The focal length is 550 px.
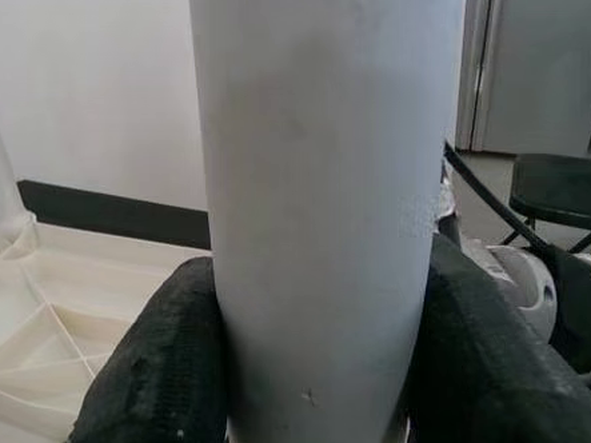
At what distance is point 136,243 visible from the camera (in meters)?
0.568

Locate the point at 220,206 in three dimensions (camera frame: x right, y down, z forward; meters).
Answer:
(-0.009, -0.002, 0.067)

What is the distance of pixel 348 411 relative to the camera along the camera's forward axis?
2.90 inches

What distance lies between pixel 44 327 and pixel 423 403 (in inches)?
19.91

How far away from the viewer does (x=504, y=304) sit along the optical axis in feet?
0.229

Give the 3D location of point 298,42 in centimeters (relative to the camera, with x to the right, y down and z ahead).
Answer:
(0.0, -1.9, 5.6)

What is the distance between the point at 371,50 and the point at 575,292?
254 mm

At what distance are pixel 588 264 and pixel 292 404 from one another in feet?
0.849

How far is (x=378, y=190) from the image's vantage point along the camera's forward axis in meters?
0.061

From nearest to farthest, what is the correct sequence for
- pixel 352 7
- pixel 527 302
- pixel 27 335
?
pixel 352 7
pixel 527 302
pixel 27 335

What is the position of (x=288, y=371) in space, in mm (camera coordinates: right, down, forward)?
(-1, 20, 71)

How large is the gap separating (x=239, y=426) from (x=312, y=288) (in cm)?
3.1

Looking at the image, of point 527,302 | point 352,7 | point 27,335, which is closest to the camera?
point 352,7

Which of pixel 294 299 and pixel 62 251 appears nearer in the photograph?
pixel 294 299

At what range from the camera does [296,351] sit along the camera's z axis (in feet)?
0.226

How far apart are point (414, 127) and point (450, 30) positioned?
12 millimetres

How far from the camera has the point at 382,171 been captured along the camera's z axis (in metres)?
0.061

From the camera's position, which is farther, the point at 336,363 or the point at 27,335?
the point at 27,335

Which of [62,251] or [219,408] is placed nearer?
[219,408]

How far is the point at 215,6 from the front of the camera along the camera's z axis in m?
0.060

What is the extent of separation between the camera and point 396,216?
0.208 feet

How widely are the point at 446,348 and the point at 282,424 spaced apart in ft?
0.084

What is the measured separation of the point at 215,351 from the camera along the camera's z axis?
0.234 ft
